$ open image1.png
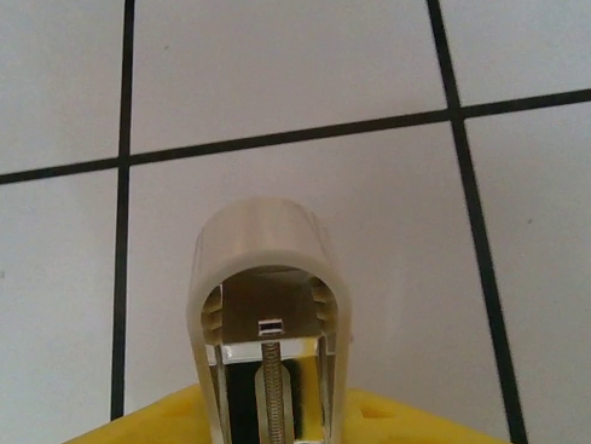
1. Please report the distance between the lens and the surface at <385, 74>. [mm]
145
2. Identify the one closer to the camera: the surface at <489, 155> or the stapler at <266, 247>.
stapler at <266, 247>
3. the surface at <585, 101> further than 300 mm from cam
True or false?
false
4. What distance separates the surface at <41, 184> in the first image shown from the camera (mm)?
149
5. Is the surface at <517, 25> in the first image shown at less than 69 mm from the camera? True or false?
false
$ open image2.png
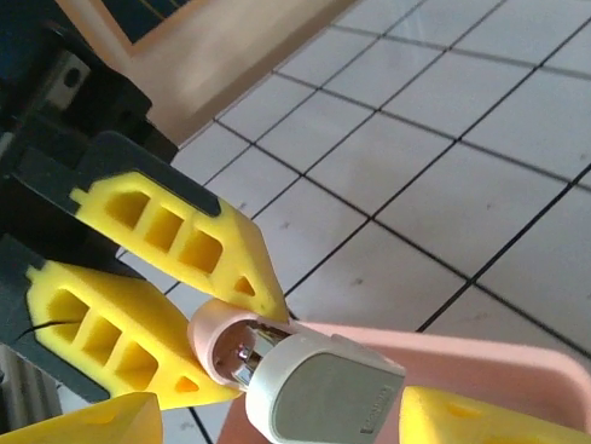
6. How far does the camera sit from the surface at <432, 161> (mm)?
405
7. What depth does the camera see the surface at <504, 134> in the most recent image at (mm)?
391
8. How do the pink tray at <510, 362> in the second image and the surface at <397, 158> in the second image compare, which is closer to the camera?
pink tray at <510, 362> in the second image
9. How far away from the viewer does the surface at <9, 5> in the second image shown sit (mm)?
508
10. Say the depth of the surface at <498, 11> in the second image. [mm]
505
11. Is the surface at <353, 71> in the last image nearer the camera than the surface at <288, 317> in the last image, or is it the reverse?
surface at <288, 317> in the last image
